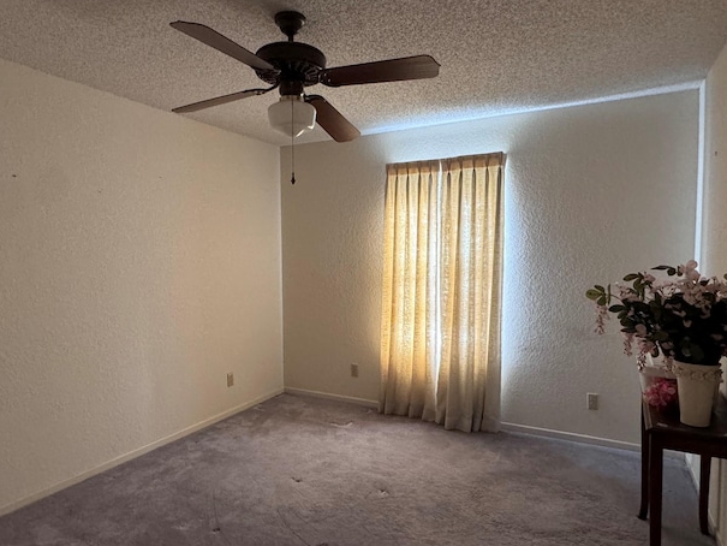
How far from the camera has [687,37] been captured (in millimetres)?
2322

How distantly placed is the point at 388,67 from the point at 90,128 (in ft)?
6.77

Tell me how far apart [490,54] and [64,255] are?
2.62 metres

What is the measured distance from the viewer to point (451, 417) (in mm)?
3696

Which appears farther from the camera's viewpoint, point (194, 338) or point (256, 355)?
point (256, 355)

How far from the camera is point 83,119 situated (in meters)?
2.90

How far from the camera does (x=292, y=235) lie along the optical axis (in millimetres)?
4563

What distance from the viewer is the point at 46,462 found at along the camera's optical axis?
2.71m

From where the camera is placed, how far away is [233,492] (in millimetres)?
2741

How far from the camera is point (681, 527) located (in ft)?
7.80

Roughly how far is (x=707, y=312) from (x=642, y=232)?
167cm

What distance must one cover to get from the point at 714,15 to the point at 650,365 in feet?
5.77

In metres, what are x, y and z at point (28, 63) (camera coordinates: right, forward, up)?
(-1.77, 2.55, 1.11)

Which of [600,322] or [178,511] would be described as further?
[178,511]

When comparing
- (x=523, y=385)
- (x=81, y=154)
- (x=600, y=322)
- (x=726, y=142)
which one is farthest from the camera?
(x=523, y=385)

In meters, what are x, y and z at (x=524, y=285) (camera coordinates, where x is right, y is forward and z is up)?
(1.19, 3.59, -0.09)

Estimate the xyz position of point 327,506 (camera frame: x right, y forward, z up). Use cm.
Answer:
(-19, 259, -126)

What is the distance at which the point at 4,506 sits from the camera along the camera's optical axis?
250 centimetres

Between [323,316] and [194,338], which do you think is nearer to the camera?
[194,338]

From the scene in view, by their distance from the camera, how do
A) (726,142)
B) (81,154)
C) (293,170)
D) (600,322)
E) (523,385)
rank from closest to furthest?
(600,322) → (726,142) → (81,154) → (523,385) → (293,170)

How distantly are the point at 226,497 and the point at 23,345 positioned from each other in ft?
4.55

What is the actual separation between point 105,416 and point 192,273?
3.78 ft

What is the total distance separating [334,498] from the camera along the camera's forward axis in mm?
2683
